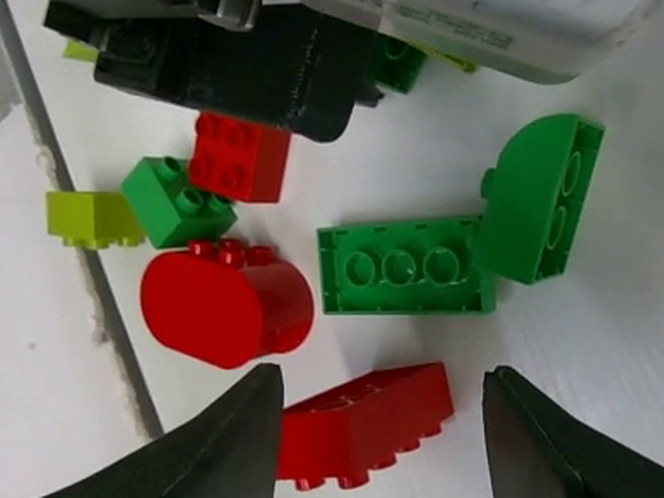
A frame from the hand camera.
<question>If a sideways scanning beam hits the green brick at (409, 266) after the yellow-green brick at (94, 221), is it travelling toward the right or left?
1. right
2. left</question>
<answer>1.</answer>
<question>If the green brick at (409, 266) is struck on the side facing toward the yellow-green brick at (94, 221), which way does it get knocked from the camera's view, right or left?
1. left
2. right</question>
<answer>2.</answer>
